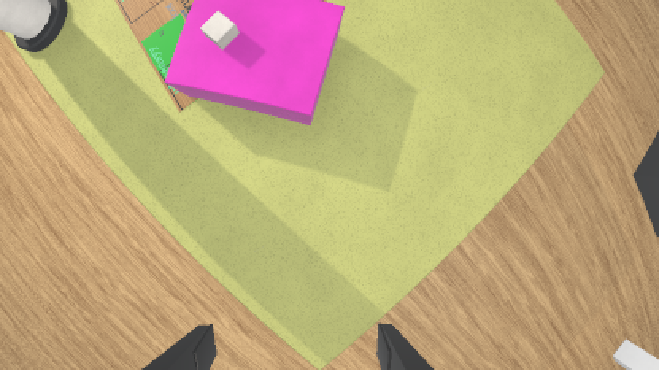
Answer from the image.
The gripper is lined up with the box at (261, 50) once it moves 4.1 centimeters left and 16.8 centimeters up.
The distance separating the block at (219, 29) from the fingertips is 25.2 centimeters.
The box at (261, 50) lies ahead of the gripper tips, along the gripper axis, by 18.0 centimeters.
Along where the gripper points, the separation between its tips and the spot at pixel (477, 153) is 25.8 centimeters.
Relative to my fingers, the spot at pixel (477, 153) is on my right.
